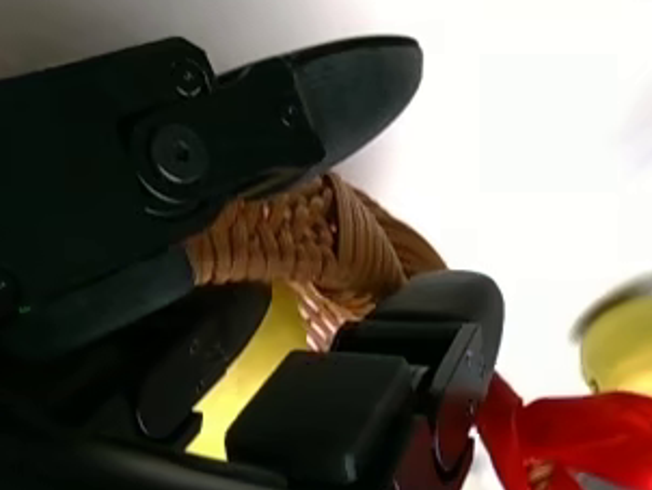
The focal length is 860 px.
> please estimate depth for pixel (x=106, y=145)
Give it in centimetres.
About 8.4 cm from the camera.
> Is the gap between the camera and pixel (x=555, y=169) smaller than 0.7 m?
Yes.
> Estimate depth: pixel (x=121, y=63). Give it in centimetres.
Roughly 8.5 cm from the viewpoint.
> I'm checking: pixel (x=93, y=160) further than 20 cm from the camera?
No.
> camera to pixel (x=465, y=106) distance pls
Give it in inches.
11.2 in from the camera.
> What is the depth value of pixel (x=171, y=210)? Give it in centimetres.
8.7 cm or so.
